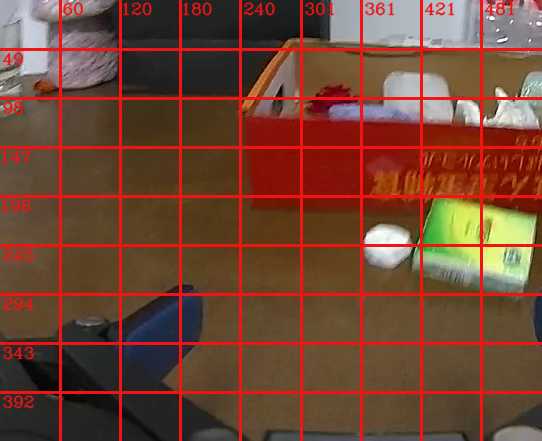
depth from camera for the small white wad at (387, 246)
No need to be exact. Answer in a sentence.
It's 31 cm away.
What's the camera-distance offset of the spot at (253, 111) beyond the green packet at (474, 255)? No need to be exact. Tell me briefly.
8 cm.
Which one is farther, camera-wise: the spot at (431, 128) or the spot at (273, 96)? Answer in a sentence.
My answer is the spot at (273, 96).
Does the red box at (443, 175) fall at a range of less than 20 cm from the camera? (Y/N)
N
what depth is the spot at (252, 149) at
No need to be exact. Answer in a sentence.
I'd say 34 cm.
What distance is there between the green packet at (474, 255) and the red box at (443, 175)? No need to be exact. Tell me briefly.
approx 8 cm
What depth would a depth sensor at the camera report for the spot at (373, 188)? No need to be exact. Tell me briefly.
34 cm or so.
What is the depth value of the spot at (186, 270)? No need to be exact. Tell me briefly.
31 cm or so.
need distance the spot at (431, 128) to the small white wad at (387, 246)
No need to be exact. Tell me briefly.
Just about 8 cm.
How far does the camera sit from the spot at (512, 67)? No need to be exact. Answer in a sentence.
The spot at (512, 67) sits about 49 cm away.
